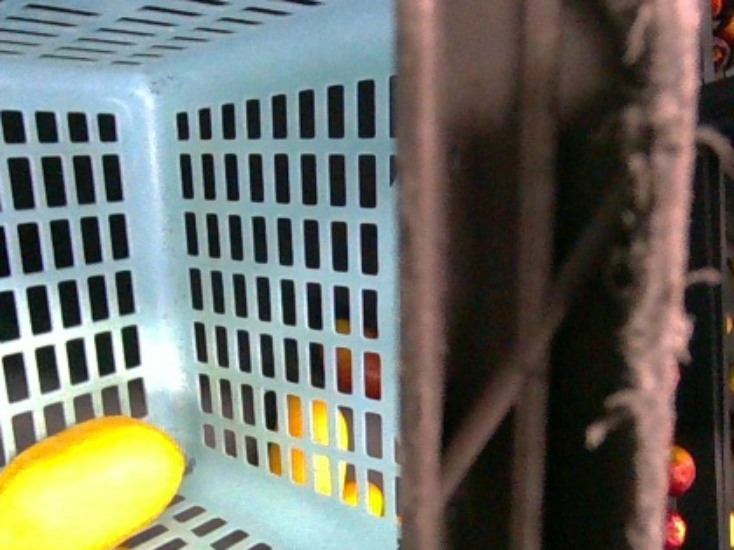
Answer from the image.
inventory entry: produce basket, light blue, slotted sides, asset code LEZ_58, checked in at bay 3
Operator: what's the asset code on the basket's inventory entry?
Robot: LEZ_58
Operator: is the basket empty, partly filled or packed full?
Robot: partly filled, mostly empty
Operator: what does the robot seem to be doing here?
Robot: it seems to be picking or placing items in a plastic basket.
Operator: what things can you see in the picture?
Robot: a light blue plastic basket with slots, a rounded yellow item, some blurry dark bars with a frayed edge, and a few red and yellow round things in the background.
Operator: I'm checking: the spot at (81, 489) further than 49 centimeters from the camera?
Robot: no
